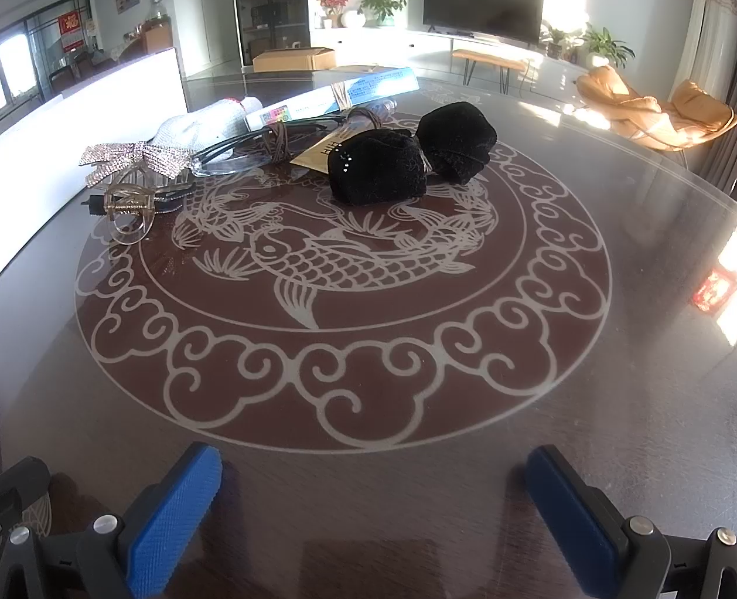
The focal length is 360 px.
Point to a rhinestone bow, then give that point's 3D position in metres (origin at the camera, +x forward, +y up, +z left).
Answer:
(133, 159), at (0.181, 0.093, 0.146)

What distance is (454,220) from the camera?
0.655 ft

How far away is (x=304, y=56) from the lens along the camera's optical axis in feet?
7.601

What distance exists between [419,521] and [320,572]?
0.035 meters

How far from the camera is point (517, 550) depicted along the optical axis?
87 mm

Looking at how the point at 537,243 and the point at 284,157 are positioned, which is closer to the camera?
the point at 537,243

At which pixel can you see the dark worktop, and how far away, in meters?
(658, 409), 0.117 meters

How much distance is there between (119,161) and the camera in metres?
0.177

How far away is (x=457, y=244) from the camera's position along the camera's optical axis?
0.607 ft

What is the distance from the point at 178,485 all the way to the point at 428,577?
3.05 inches

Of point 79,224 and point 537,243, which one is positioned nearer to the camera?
point 537,243

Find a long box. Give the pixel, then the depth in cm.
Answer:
[330, 96], 25.4 cm

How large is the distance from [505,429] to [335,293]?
9.1 centimetres

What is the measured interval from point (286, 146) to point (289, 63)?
2.856 meters

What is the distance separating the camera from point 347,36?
242.4 cm

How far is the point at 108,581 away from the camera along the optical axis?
3.8cm

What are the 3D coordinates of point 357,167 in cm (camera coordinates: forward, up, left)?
(19.0, 7.3, 0.6)

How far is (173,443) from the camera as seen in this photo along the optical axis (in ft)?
0.366

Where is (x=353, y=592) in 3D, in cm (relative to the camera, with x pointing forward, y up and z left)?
(8.0, -8.5, 0.5)

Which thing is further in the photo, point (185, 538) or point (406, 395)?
point (406, 395)
